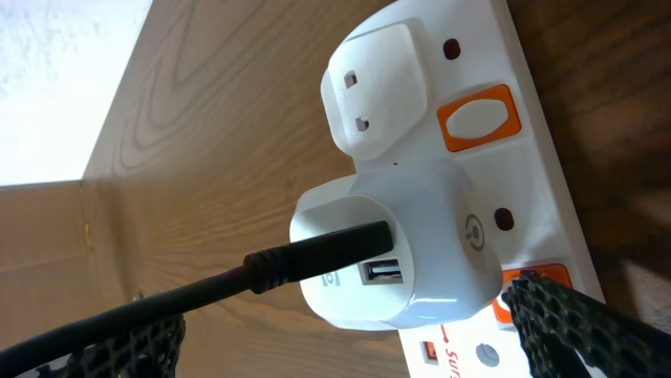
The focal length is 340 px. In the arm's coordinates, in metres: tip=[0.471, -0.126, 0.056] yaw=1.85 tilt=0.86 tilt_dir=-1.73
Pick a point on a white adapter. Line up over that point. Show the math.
White adapter: pixel (373, 295)
Where the gripper would land: (355, 302)
Offset right in the image ~ 0.007 m
Offset up in the image ~ 0.004 m
Image right, in the arm's axes = (cos(yaw), sin(yaw)) = (cos(1.85), sin(1.85)) = (-0.276, 0.961)
Image up, in the arm's axes = (-sin(yaw), cos(yaw)) = (-0.961, -0.276)
Move = offset right * image right + offset up * image up = 0.007 * (-0.276, 0.961) + 0.004 * (-0.961, -0.276) = (-0.006, 0.006) m
Goal = tip + move = (0.471, -0.126) + (-0.006, 0.006) = (0.465, -0.120) m
Length of the move = sqrt((-0.006)**2 + 0.006**2) = 0.008 m
Lined up before the move (within 0.02 m)? 0.008 < 0.02, so yes
